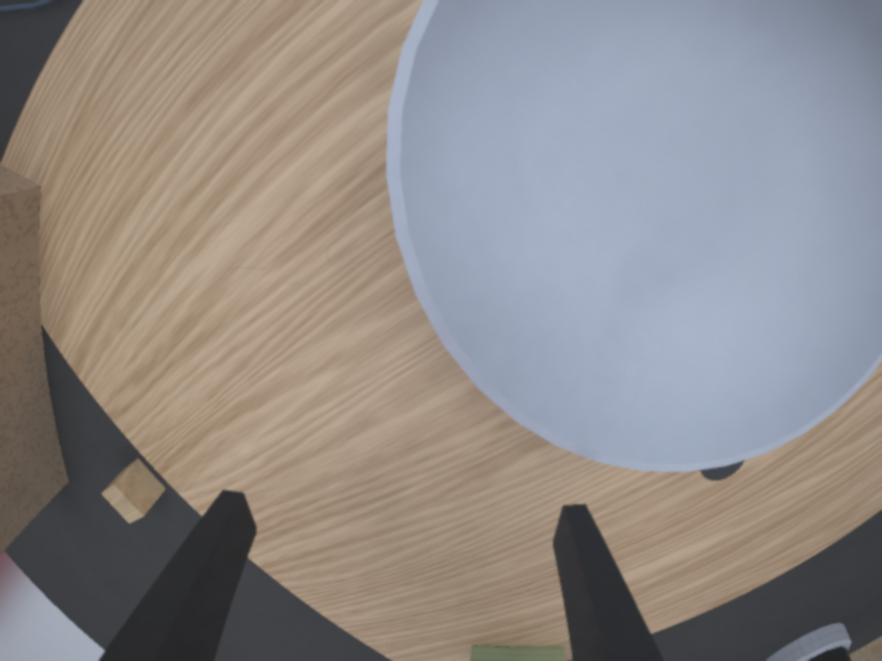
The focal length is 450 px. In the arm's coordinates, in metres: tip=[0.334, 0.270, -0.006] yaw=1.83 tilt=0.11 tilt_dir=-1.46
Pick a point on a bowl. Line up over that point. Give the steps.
Bowl: pixel (647, 215)
Where the gripper would land: (433, 394)
Gap right in the image ~ 0.062 m
Gap up in the image ~ 0.066 m
Image right, in the arm's axes = (cos(yaw), sin(yaw)) = (cos(1.83), sin(1.83)) = (-0.256, 0.967)
Image up, in the arm's axes = (-sin(yaw), cos(yaw)) = (-0.967, -0.256)
Move = gap right * image right + gap up * image up = 0.062 * (-0.256, 0.967) + 0.066 * (-0.967, -0.256) = (-0.080, 0.043) m
Target = tip + move = (0.334, 0.270) + (-0.080, 0.043) = (0.254, 0.313) m
Length of the move = sqrt((-0.080)**2 + 0.043**2) = 0.091 m
Lined up already (within 0.02 m)? 0.091 >= 0.02, so no
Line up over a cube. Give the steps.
Cube: pixel (134, 492)
Where the gripper would land: (433, 394)
Gap right in the image ~ -0.158 m
Gap up in the image ~ -0.073 m
Image right, in the arm's axes = (cos(yaw), sin(yaw)) = (cos(1.83), sin(1.83)) = (-0.256, 0.967)
Image up, in the arm's axes = (-sin(yaw), cos(yaw)) = (-0.967, -0.256)
Move = gap right * image right + gap up * image up = -0.158 * (-0.256, 0.967) + (-0.073) * (-0.967, -0.256) = (0.111, -0.134) m
Target = tip + move = (0.334, 0.270) + (0.111, -0.134) = (0.445, 0.136) m
Length of the move = sqrt(0.111**2 + (-0.134)**2) = 0.174 m
Lined up already (within 0.02 m)? 0.174 >= 0.02, so no
